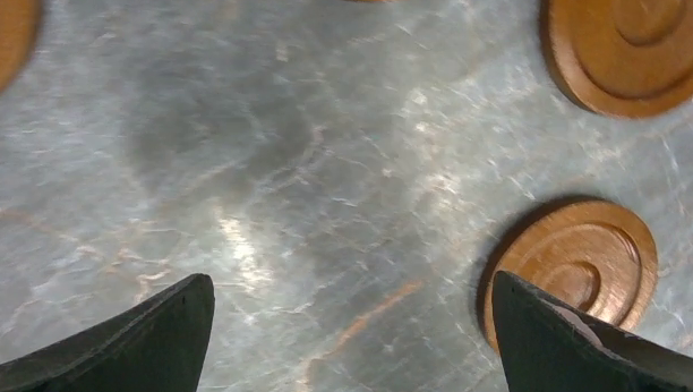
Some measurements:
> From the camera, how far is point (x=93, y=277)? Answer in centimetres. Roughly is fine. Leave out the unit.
22
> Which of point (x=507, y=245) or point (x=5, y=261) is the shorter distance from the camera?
point (x=5, y=261)
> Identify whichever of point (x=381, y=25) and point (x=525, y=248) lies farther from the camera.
point (x=525, y=248)
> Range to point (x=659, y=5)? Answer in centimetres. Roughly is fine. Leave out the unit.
23
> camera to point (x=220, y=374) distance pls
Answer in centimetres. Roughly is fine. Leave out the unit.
25
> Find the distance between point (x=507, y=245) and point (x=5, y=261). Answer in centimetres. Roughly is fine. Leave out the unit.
24
